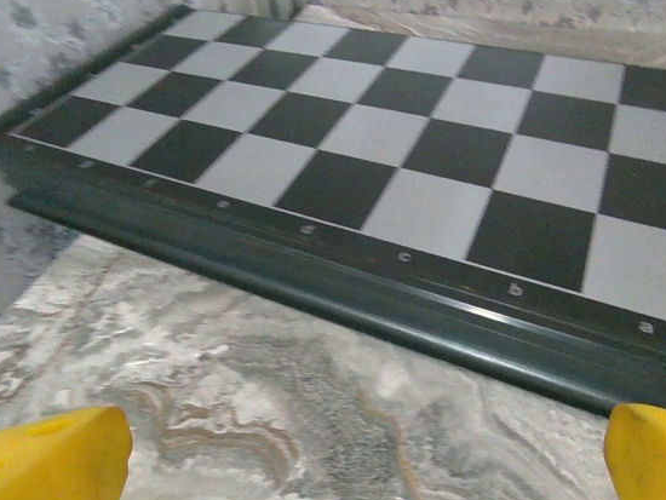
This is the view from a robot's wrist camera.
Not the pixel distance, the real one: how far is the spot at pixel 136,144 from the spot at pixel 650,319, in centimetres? 22.8 centimetres
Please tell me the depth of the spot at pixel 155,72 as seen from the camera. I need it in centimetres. 28.4 centimetres
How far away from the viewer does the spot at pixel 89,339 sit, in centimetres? 21.1 centimetres
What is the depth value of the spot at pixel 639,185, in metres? 0.180 metres
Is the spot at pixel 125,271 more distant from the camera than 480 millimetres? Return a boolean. False
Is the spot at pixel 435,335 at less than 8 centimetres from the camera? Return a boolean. False
